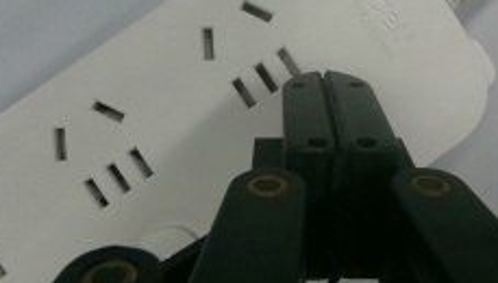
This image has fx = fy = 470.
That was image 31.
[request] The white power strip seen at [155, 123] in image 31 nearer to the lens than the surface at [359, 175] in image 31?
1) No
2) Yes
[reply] 1
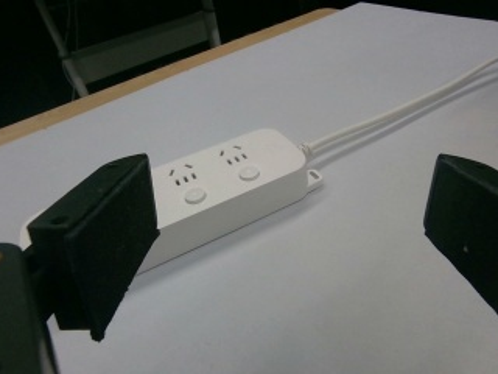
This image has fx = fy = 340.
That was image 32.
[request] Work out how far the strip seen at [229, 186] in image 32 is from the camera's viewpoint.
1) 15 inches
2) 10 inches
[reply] 2
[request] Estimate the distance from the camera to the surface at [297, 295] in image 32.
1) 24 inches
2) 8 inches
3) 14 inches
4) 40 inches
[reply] 2
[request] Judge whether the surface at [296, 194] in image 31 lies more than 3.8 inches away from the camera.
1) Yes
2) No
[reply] 2
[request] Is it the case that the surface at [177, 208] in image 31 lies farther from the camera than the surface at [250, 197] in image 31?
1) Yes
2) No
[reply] 1
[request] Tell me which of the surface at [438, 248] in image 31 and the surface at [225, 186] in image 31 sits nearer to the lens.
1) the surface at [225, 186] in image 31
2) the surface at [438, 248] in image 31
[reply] 2
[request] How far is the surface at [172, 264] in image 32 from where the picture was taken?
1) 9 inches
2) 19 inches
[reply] 1
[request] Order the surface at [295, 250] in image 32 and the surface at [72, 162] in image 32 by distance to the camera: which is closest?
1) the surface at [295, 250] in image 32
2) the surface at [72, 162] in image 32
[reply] 1
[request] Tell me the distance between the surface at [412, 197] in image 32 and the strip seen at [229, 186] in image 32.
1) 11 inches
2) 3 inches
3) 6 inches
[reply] 3
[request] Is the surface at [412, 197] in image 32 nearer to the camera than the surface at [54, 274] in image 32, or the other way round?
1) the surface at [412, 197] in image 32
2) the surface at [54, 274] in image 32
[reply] 2
